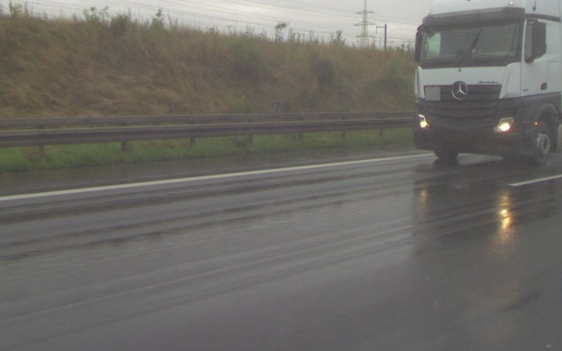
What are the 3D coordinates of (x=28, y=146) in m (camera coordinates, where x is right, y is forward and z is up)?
(-5.09, 12.18, 0.53)

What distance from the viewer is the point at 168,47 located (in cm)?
2220

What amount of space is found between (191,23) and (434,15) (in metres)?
13.6

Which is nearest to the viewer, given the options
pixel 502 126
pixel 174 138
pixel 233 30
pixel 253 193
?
pixel 253 193

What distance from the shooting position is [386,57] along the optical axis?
3329cm

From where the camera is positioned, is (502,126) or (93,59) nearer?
(502,126)

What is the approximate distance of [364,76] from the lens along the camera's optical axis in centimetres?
2941

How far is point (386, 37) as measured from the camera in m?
35.1

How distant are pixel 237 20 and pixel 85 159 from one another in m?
16.0

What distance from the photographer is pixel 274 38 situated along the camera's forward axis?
28147mm

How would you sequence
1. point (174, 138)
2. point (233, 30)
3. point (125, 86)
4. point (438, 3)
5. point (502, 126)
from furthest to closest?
point (233, 30), point (125, 86), point (174, 138), point (438, 3), point (502, 126)

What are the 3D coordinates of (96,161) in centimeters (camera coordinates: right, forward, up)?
(-380, 1266, 26)

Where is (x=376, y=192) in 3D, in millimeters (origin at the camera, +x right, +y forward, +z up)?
(1403, 9687, -226)

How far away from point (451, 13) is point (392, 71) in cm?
1538

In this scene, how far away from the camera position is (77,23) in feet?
70.3

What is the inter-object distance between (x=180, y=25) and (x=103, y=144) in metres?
12.9

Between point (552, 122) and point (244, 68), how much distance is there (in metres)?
12.2

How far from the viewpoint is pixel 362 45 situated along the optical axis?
34.8 metres

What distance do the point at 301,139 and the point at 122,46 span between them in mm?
7577

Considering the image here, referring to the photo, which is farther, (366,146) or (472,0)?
(366,146)

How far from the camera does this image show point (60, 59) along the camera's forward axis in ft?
60.9

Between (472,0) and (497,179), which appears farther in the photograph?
(472,0)

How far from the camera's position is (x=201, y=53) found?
75.5ft
